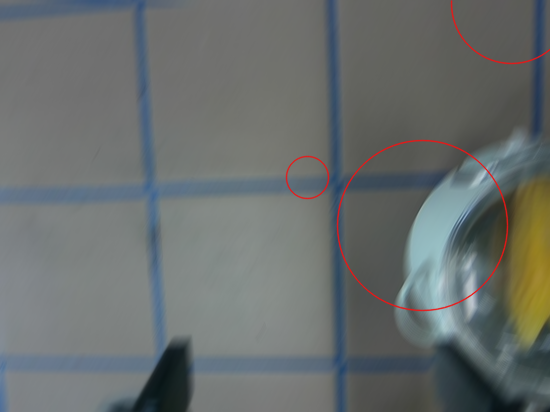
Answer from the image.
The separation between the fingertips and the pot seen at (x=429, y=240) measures 276 mm.
